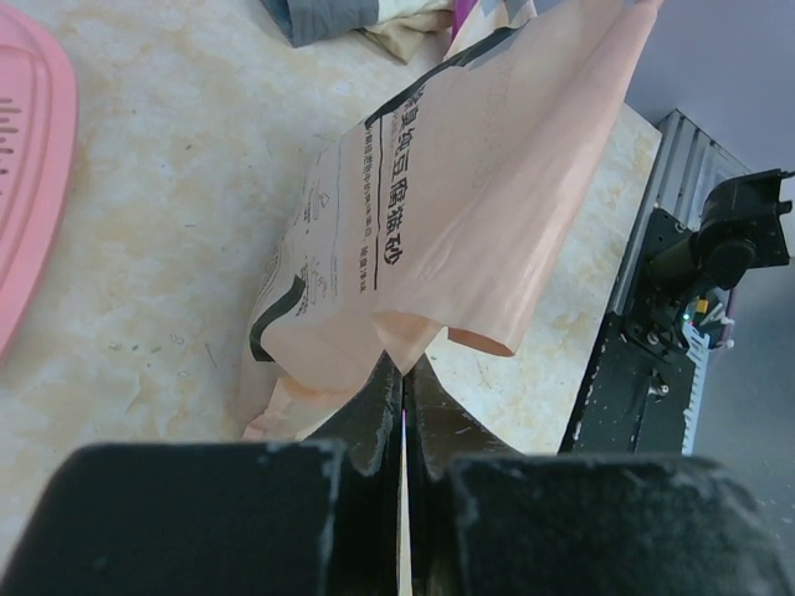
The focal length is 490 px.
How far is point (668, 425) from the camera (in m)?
0.478
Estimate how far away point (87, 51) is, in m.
0.393
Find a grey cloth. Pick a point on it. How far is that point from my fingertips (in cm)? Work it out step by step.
Where the fingertips would meet: pixel (406, 361), depth ≈ 14.9 cm
Grey cloth: pixel (307, 21), depth ≈ 46.1 cm
Forward = object depth - fingertip depth = 46.1 - 14.9 = 31.2 cm
Right of the fingertips ≈ -9.3 cm
Down from the fingertips ≈ -28.5 cm
Straight-line distance = √(forward² + right² + down²) = √(31.2² + (-9.3)² + (-28.5)²) = 43.3 cm
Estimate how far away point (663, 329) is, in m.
0.512
